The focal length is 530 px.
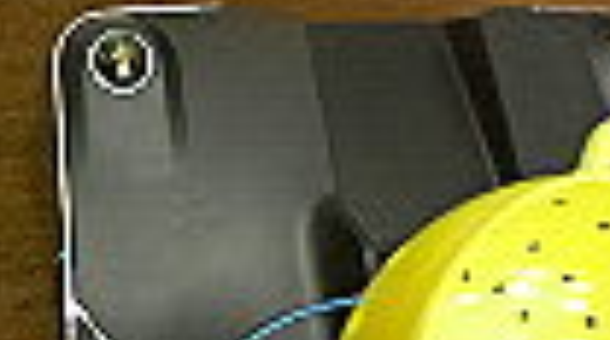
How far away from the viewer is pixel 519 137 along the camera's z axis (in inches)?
21.96

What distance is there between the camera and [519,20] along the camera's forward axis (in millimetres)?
600

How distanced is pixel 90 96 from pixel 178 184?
0.102 m

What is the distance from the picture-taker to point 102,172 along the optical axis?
1.337 feet

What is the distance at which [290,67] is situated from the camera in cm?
48.7

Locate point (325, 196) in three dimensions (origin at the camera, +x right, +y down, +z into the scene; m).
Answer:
(0.016, 0.023, 0.458)

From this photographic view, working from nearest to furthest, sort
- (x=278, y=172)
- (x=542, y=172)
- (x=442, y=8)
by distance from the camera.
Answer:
(x=278, y=172) → (x=542, y=172) → (x=442, y=8)

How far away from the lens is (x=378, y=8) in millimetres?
707

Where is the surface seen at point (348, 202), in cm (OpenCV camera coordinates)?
(3.9, 3.0, 50.2)

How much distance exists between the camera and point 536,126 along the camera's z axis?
1.866 feet

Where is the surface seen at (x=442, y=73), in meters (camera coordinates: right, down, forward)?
(0.145, -0.104, 0.601)

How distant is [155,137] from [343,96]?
205 mm

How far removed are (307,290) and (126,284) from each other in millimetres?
143

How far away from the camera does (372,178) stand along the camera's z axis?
521 mm

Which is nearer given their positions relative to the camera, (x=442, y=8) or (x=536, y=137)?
(x=536, y=137)

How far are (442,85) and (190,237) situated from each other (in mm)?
329

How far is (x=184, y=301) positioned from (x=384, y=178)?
0.230 meters

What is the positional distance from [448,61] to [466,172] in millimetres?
131

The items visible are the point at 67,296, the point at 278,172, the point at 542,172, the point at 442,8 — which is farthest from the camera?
the point at 442,8

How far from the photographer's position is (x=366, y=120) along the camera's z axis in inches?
21.47

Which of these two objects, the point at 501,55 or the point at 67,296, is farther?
the point at 501,55

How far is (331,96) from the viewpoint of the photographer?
21.41 inches

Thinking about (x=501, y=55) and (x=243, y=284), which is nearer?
(x=243, y=284)
